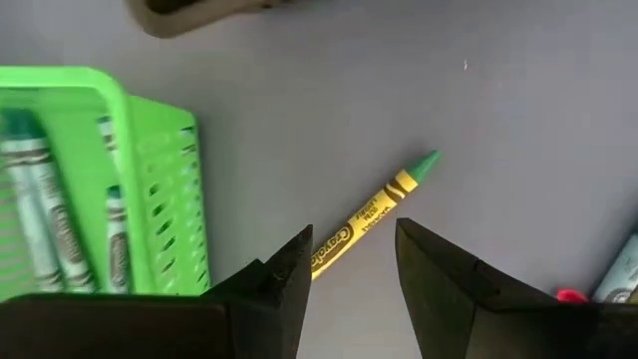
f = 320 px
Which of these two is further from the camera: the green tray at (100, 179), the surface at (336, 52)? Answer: The green tray at (100, 179).
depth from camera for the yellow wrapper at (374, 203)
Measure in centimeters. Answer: About 13 centimetres.
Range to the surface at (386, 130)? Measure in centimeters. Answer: About 12 centimetres.
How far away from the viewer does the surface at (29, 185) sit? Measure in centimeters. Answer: About 14 centimetres.
